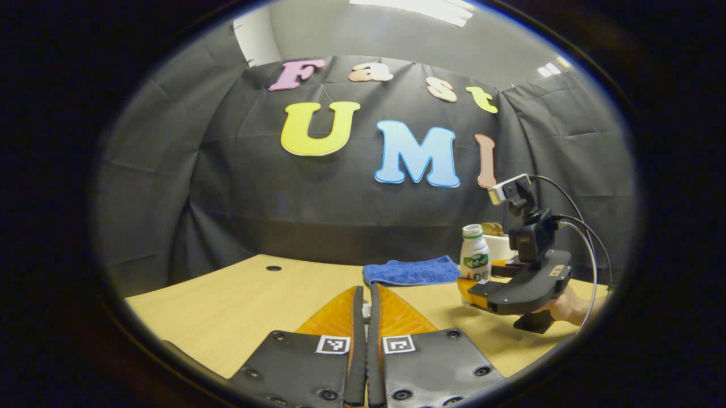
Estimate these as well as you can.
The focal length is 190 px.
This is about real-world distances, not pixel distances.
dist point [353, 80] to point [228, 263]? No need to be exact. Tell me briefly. Around 1191 mm, point to point.
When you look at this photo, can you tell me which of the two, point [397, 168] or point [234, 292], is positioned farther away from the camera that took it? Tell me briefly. The more distant is point [397, 168].
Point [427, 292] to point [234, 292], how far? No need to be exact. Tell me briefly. I get 527 mm.
